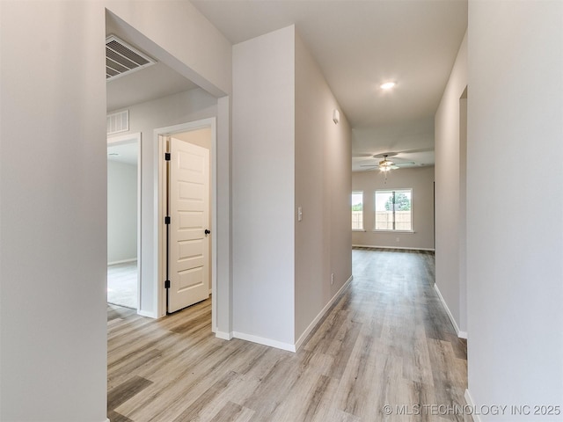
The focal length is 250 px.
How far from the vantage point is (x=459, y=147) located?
2445mm

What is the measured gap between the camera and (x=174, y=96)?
2932mm

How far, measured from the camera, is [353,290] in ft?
13.2

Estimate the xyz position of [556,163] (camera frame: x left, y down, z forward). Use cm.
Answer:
(-82, -14, 76)

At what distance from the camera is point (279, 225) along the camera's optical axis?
223 cm

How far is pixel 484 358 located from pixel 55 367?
6.92 ft

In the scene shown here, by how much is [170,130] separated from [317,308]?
2.61 metres

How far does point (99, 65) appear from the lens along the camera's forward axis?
1.34 metres

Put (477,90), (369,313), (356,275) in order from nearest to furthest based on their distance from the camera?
(477,90)
(369,313)
(356,275)

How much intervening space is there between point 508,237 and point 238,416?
1.67 meters

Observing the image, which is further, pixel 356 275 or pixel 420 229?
pixel 420 229

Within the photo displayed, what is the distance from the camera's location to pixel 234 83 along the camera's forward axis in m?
2.46

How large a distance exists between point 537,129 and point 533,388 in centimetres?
88

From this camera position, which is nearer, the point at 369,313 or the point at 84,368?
the point at 84,368

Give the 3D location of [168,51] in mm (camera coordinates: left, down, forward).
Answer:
(791, -1117, 1783)

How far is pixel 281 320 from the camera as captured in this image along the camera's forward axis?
2240mm

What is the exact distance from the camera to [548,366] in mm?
789

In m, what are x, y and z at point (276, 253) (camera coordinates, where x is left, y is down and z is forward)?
(0.04, 0.38, 2.24)

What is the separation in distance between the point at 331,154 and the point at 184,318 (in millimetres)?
2700

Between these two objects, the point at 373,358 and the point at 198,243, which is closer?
the point at 373,358

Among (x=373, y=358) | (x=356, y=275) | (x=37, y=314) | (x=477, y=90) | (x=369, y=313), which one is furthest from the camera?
(x=356, y=275)

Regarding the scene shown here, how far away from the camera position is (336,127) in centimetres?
362

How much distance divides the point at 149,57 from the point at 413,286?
4.68 meters
